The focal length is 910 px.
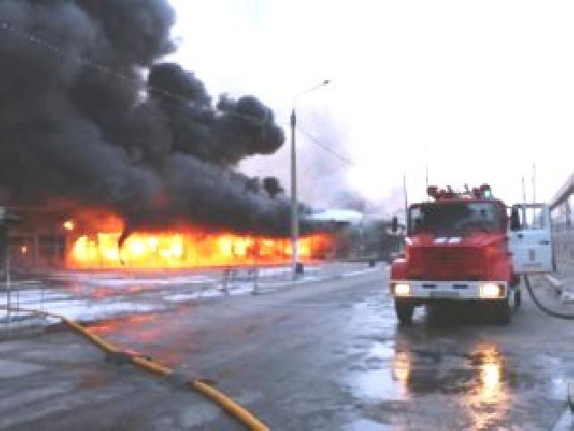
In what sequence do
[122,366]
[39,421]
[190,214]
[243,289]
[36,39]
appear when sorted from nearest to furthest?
[39,421], [122,366], [243,289], [36,39], [190,214]

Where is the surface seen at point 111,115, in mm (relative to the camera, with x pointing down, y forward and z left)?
(-5963, 54469, 10455)

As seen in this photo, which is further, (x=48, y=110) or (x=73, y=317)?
(x=48, y=110)

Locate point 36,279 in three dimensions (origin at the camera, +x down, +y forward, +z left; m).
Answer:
(2.45, 34.84, 9.56)

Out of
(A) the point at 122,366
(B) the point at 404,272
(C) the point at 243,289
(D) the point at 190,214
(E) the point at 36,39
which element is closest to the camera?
(A) the point at 122,366

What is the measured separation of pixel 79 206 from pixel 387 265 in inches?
848

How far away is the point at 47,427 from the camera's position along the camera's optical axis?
7254 mm

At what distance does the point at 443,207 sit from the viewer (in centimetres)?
1669

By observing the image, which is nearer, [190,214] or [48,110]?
[48,110]

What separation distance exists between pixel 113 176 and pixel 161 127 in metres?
7.21

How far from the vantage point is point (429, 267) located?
618 inches

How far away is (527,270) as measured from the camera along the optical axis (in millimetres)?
17438

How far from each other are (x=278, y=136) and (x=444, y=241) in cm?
4669

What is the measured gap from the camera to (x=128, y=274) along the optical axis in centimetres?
4038

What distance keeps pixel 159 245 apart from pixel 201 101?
10930 mm

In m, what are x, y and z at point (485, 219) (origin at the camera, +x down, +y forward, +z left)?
(0.07, 16.39, -3.56)

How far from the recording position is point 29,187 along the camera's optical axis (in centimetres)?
5088

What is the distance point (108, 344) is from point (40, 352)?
1.00 metres

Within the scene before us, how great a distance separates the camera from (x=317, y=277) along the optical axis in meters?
39.8

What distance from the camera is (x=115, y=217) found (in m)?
57.5

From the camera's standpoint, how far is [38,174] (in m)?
50.0

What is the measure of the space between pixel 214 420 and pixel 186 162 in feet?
168

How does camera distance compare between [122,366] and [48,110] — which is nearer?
[122,366]
